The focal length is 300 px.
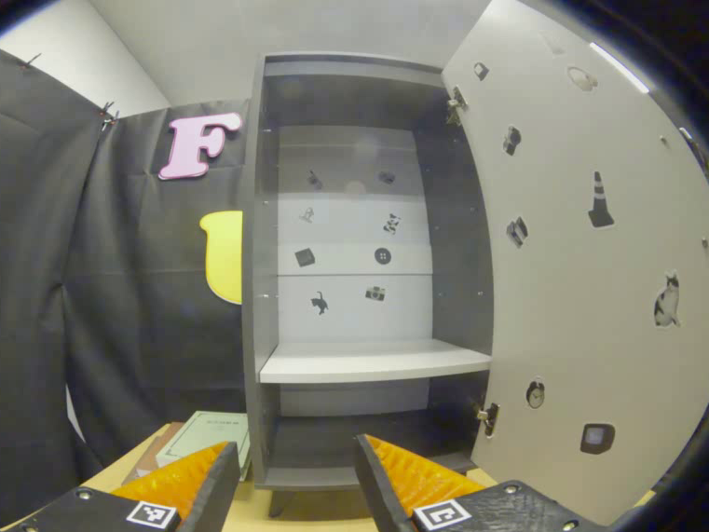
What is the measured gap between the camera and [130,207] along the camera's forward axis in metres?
0.80

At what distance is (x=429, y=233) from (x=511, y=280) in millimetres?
356

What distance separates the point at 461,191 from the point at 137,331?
98.7cm

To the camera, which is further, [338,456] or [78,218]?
[78,218]

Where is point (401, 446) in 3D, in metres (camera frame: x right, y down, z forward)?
(0.104, 0.367, 0.449)

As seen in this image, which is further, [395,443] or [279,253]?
[279,253]

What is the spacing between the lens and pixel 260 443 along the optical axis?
339 millimetres

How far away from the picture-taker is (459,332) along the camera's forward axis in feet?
1.80

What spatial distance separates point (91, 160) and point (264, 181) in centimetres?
100.9

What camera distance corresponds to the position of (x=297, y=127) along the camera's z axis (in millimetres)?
735

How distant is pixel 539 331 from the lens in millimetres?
307

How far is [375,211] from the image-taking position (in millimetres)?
717

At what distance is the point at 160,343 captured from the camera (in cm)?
74.3

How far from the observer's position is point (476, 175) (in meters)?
0.47

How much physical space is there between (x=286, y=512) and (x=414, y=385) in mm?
421

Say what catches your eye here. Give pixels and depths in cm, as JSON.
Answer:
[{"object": "books", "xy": [196, 433], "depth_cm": 48.7}, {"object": "grey cabinet", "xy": [356, 262], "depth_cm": 68.8}]

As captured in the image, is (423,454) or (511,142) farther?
(423,454)

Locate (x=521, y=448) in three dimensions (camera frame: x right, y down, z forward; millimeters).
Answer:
(240, 257, 278)
